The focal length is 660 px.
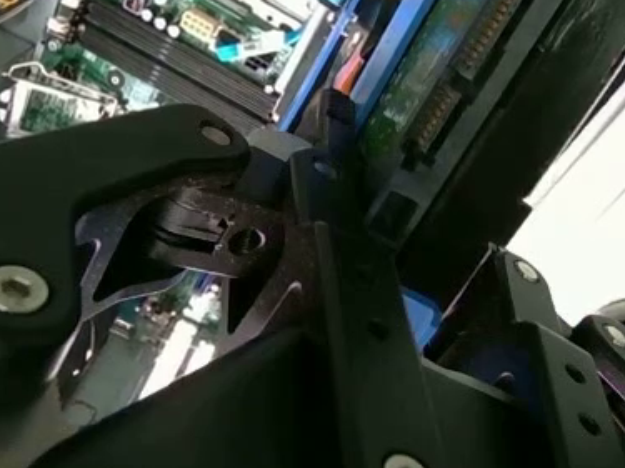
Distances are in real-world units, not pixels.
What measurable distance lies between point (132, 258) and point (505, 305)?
6.3 centimetres

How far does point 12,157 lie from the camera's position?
3.36 inches

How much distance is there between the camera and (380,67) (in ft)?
0.487

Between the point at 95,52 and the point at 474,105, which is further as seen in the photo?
the point at 95,52

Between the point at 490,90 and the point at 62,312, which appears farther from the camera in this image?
the point at 490,90

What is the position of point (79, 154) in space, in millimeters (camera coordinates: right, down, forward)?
(-32, -11, 92)

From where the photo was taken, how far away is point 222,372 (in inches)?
3.02

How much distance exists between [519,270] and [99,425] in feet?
0.274

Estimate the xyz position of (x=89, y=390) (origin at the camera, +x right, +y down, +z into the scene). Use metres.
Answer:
(-0.145, 0.102, 0.439)

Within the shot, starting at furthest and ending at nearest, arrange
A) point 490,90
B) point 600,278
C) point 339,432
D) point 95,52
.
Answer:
point 600,278 > point 95,52 > point 490,90 > point 339,432

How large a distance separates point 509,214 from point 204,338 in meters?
0.430

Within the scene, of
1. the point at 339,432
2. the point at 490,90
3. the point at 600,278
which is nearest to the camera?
the point at 339,432

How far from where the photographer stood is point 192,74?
40.7 centimetres

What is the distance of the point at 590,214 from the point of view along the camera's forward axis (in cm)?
43.9

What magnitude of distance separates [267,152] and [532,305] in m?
0.055

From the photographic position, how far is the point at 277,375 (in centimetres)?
7.9

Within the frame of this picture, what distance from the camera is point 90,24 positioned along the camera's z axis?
40.2 centimetres

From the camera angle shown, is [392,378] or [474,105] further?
[474,105]

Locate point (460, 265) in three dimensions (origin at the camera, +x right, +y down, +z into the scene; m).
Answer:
(0.030, 0.006, 0.130)

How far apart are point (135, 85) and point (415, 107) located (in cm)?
33.8

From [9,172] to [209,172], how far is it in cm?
3.1

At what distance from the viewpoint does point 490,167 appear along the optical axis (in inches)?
4.82

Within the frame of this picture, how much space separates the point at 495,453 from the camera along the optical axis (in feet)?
0.274
